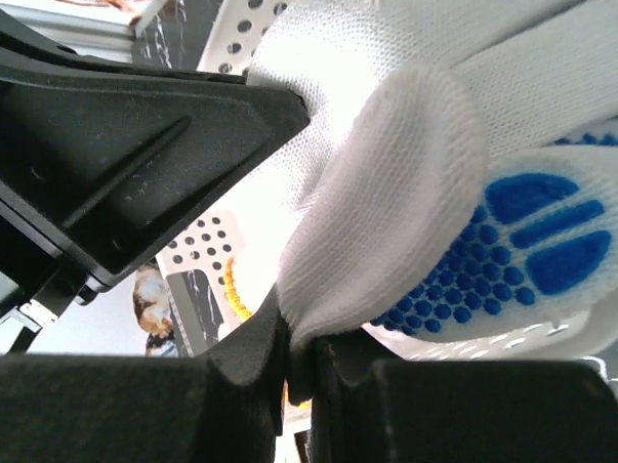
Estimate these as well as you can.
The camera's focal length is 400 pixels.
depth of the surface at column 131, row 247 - 0.130m.
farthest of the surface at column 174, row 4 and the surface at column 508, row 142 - The surface at column 174, row 4.
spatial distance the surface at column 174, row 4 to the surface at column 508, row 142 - 0.445m.
